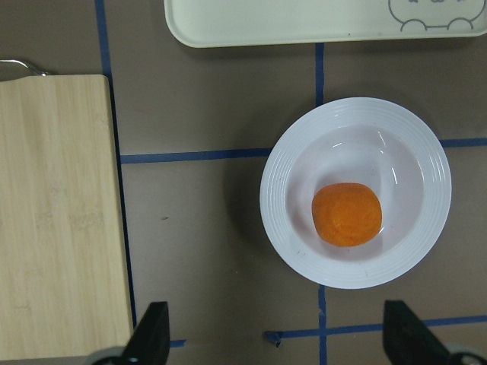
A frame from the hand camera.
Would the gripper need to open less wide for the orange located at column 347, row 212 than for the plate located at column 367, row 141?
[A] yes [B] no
A
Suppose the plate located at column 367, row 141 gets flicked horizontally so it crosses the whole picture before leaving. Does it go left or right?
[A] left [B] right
A
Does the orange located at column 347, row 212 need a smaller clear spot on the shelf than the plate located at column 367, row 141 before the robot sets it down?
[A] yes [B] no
A
